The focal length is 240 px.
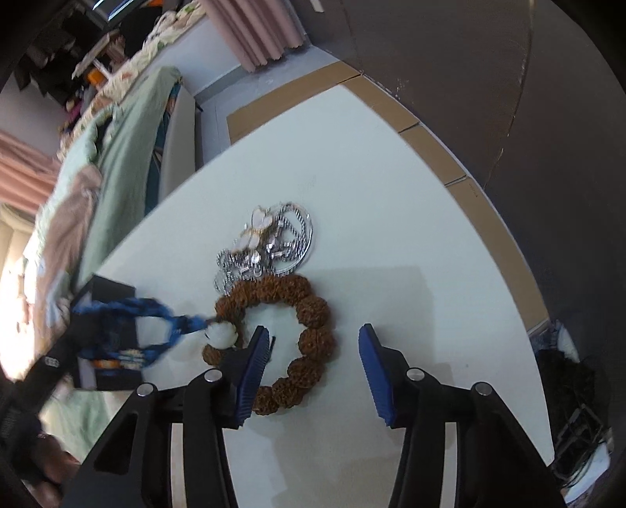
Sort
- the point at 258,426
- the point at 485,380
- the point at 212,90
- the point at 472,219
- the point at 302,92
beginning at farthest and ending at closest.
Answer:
1. the point at 212,90
2. the point at 302,92
3. the point at 472,219
4. the point at 258,426
5. the point at 485,380

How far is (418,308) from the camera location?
123 millimetres

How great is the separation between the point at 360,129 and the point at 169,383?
0.900 feet

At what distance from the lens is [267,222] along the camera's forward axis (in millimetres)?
166

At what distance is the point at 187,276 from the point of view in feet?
0.635

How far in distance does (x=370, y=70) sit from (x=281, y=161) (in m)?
0.952

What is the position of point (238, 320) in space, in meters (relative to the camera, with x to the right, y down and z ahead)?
(-0.051, 0.036, 0.157)

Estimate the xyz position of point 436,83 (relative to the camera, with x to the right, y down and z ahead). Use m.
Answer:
(0.337, -0.504, 0.443)

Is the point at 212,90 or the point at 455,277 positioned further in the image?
the point at 212,90

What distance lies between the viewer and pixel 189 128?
88.9 centimetres

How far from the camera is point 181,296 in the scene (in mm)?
190

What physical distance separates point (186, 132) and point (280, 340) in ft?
3.662

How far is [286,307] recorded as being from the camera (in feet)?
0.502

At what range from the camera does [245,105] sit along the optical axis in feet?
3.373

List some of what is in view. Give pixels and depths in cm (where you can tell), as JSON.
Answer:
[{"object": "white table", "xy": [391, 195], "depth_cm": 14.6}, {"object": "green-covered bed", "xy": [125, 156], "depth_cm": 44.6}, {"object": "brown seed bracelet", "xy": [308, 312]}, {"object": "dark wardrobe", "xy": [508, 97]}, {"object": "silver chains", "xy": [270, 242]}]

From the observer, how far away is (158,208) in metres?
0.244

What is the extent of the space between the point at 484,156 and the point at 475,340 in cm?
59.0

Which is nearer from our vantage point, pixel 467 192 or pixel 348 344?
pixel 348 344
